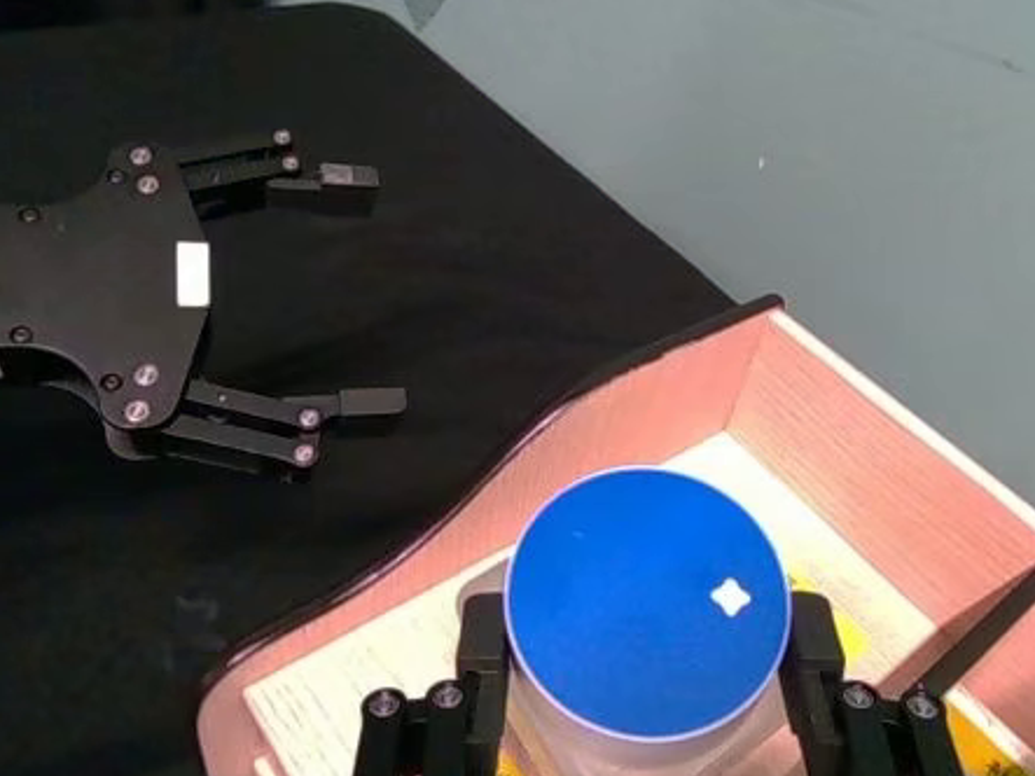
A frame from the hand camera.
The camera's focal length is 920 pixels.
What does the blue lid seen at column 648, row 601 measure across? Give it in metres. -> 0.045 metres
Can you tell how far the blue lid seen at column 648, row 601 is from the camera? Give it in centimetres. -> 15.1 centimetres
